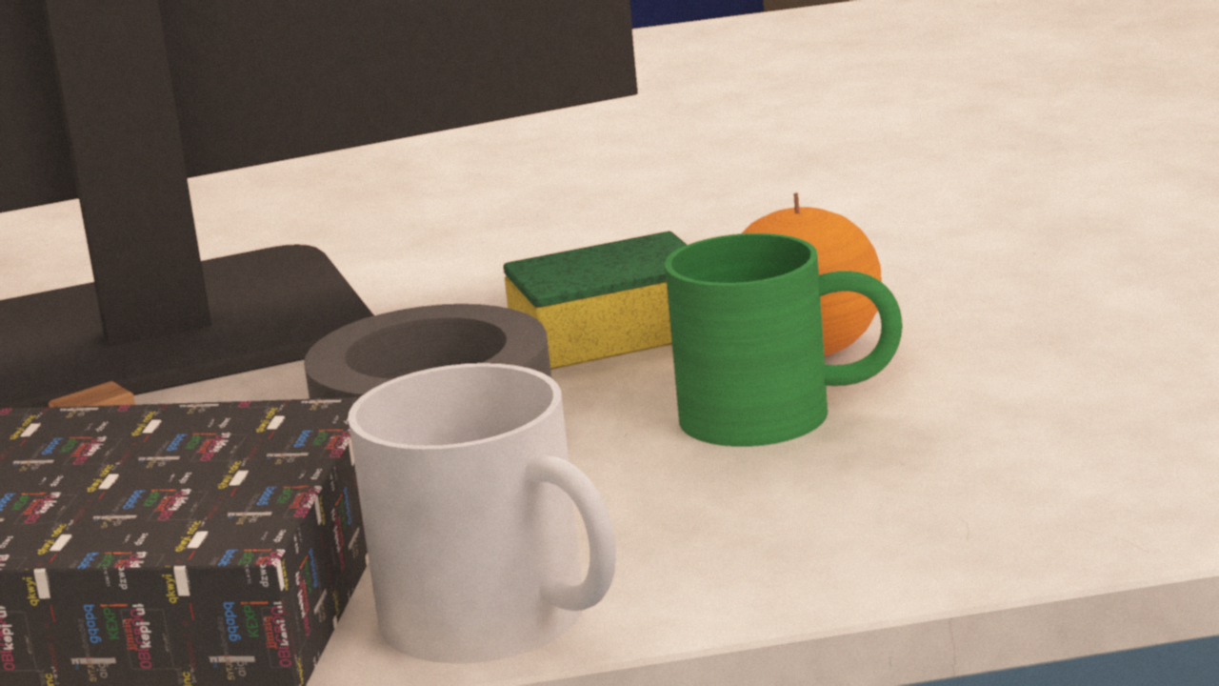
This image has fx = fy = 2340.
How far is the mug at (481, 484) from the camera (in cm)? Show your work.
Actual span ≈ 12.2 cm
Edges: (464, 364), (507, 657)
Span in the image = sqrt((507 - 464)^2 + (657 - 364)^2) = 296 px
Distance = focal length * actual span / span in the image = 2340 * 12.2 / 296 = 96.4 cm
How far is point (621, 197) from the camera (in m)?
1.427
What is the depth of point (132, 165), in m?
1.212
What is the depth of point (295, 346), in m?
1.216
